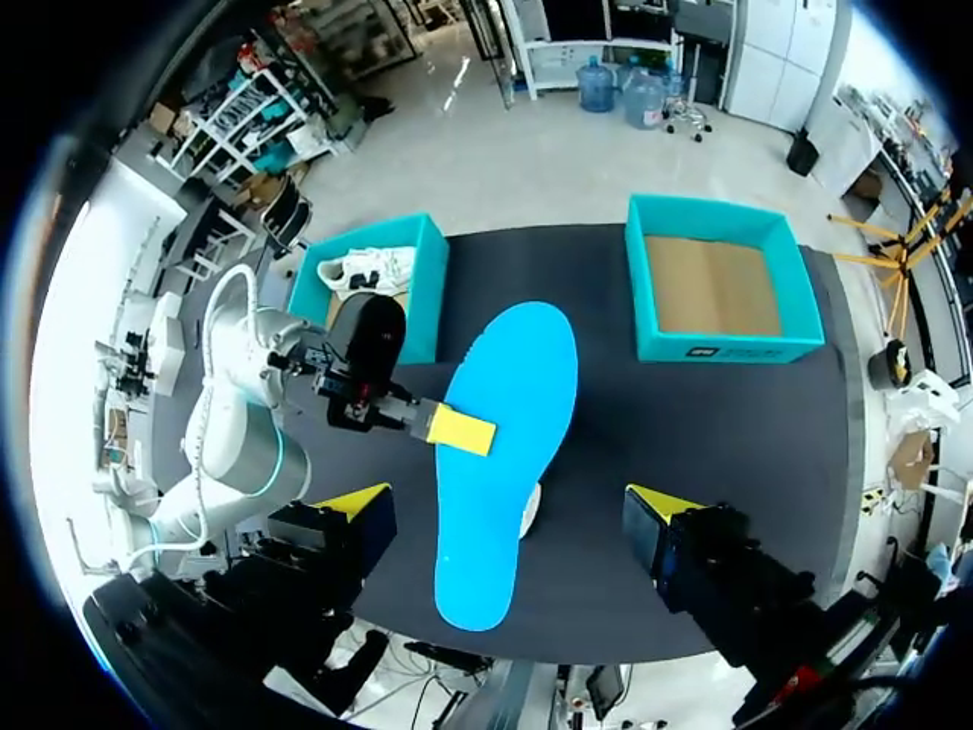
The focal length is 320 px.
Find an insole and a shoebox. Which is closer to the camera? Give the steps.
Insole: at (514, 380), depth ≈ 21.9 cm
Shoebox: at (721, 282), depth ≈ 56.3 cm
Comparison: 21.9 < 56.3
Answer: insole
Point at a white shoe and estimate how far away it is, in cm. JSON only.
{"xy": [383, 269], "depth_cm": 65.7}
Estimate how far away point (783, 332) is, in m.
0.505
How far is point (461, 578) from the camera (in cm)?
19.7
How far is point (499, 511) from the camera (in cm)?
19.9
